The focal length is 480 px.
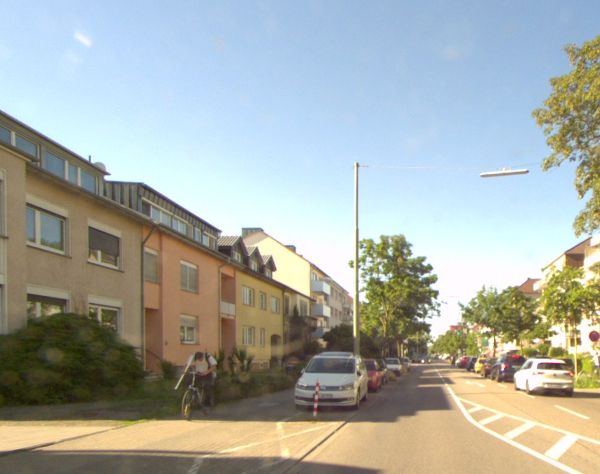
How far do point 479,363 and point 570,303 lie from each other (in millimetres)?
18927

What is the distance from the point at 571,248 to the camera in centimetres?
6114

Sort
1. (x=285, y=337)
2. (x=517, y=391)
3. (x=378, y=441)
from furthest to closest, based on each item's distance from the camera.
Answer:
(x=285, y=337) > (x=517, y=391) > (x=378, y=441)

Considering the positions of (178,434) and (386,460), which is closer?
(386,460)

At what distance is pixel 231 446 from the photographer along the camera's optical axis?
29.1 feet

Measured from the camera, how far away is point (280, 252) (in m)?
60.2

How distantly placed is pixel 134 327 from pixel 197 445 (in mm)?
16743

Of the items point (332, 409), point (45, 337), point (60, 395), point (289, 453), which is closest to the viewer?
point (289, 453)

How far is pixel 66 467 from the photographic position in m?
7.55

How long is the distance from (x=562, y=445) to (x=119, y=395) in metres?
13.8

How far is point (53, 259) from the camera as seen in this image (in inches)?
818

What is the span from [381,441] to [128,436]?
16.4 ft

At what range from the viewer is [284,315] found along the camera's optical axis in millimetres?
46695

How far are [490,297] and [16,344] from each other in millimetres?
43753

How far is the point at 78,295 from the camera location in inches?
854

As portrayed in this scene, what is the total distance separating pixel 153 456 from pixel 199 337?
900 inches

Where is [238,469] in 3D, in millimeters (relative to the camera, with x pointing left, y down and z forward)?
(928, 3432, 7161)

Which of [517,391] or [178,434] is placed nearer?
[178,434]

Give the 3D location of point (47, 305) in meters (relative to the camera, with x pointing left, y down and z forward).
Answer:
(9.18, 2.86, 21.38)

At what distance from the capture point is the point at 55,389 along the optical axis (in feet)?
50.8

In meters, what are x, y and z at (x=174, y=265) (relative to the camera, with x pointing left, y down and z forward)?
(6.25, 1.70, 28.68)

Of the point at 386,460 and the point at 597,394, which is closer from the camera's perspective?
the point at 386,460

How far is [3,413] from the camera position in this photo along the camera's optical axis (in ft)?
46.4
